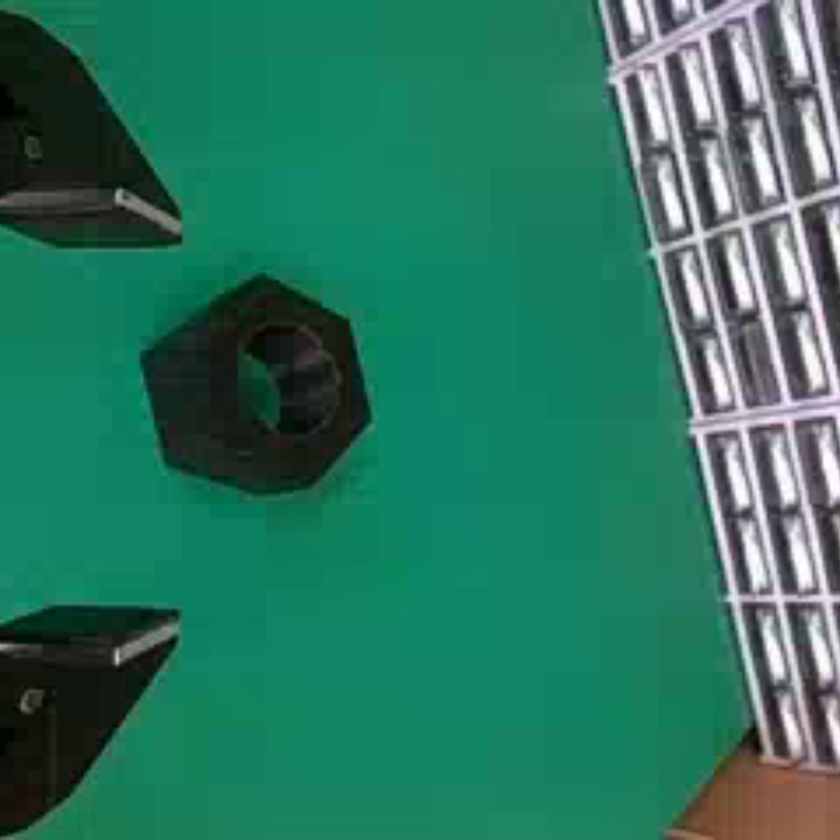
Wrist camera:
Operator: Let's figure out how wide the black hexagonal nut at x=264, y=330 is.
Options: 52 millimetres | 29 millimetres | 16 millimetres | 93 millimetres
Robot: 93 millimetres
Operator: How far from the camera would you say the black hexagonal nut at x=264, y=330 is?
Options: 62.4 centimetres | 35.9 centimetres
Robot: 35.9 centimetres
